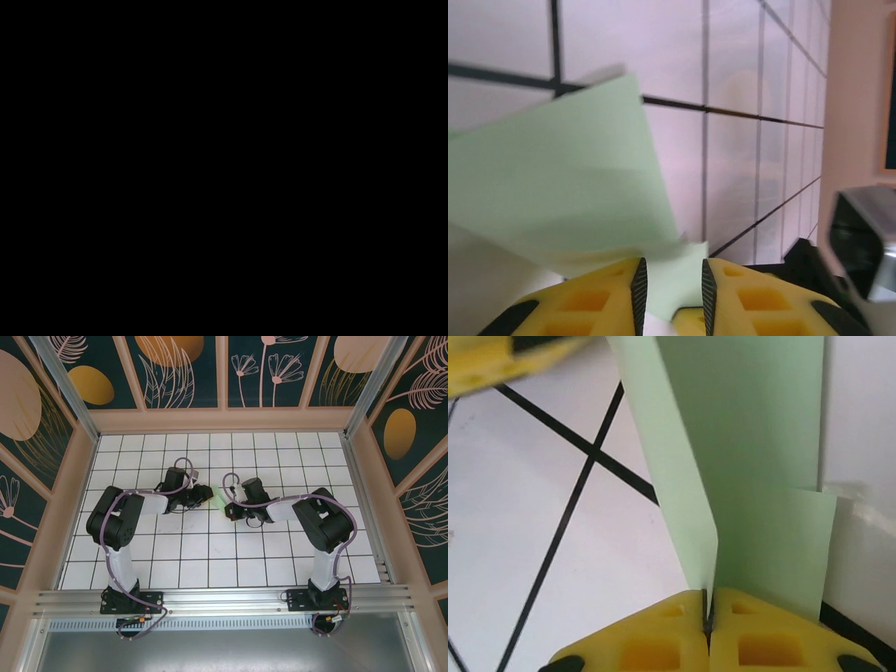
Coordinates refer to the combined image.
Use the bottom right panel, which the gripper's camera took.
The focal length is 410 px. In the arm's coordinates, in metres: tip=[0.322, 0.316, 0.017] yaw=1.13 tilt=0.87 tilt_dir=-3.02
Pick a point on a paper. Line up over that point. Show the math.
Paper: at (752, 366)
Spot straight below the gripper: (721, 611)
Gap right in the picture: about 0.014 m
Gap up in the picture: about 0.056 m
Picture right, in the arm's axes = (cos(yaw), sin(yaw)) = (cos(1.13), sin(1.13)) = (0.427, 0.904)
Picture up, in the arm's axes = (-sin(yaw), cos(yaw)) = (-0.904, 0.427)
Move = gap right * picture right + gap up * picture up = 0.014 * (0.427, 0.904) + 0.056 * (-0.904, 0.427) = (-0.045, 0.037) m
Target = tip + move = (0.322, 0.316) + (-0.045, 0.037) = (0.277, 0.353) m
Distance to move = sqrt((-0.045)^2 + 0.037^2) = 0.058 m
Lined up to begin with (within 0.02 m)? 0.058 >= 0.02, so no
